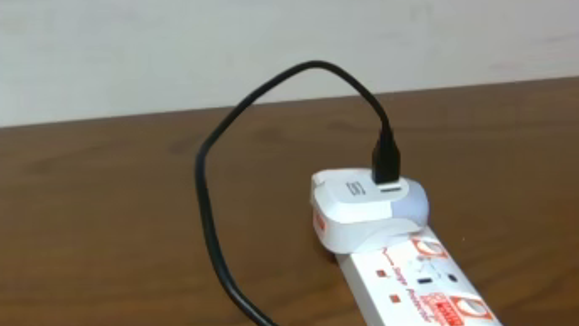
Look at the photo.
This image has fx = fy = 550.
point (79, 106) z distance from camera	23.2 inches
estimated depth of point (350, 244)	13.8 inches
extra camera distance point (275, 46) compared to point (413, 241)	9.8 inches
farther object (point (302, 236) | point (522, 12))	point (522, 12)
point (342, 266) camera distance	14.4 inches
